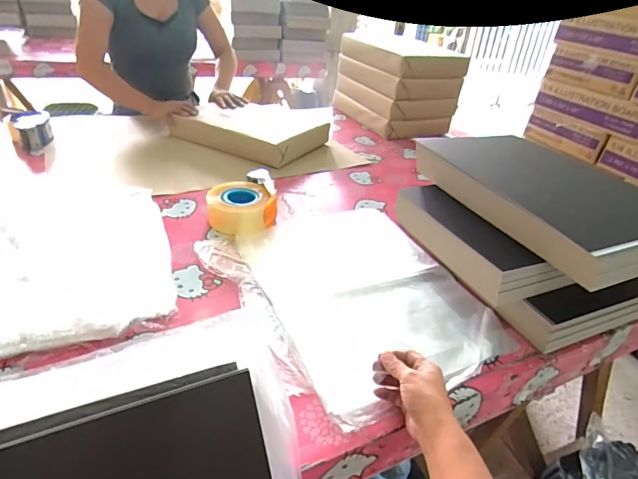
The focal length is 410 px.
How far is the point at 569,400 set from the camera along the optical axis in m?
1.520

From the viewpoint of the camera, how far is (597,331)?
2.040ft

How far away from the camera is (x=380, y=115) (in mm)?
1301

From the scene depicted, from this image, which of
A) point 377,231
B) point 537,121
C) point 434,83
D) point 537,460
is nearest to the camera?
point 377,231

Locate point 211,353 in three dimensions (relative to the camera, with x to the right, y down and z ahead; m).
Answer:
(-0.092, 0.098, 0.357)

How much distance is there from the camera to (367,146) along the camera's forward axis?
123.9 centimetres

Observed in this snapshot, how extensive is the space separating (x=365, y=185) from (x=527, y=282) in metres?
0.497

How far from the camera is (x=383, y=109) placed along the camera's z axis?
1.284 meters

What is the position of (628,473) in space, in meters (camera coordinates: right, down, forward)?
(0.753, 0.570, 1.008)

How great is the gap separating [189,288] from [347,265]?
0.266 m

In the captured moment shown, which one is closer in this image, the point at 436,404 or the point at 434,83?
the point at 436,404

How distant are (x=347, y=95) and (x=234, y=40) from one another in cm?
103.0

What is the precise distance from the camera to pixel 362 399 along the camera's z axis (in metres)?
0.504

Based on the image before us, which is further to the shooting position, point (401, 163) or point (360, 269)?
point (401, 163)

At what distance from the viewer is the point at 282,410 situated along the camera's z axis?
1.202 ft

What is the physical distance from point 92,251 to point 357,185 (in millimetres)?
589

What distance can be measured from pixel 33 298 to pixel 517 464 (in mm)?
1154

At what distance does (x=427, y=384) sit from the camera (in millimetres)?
446

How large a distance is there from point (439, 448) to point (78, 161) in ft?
3.352

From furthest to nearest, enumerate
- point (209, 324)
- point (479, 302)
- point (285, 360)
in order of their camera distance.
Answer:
1. point (479, 302)
2. point (285, 360)
3. point (209, 324)

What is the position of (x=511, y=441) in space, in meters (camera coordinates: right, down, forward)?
(0.504, 0.528, 1.080)

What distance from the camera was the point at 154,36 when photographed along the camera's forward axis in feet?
4.195
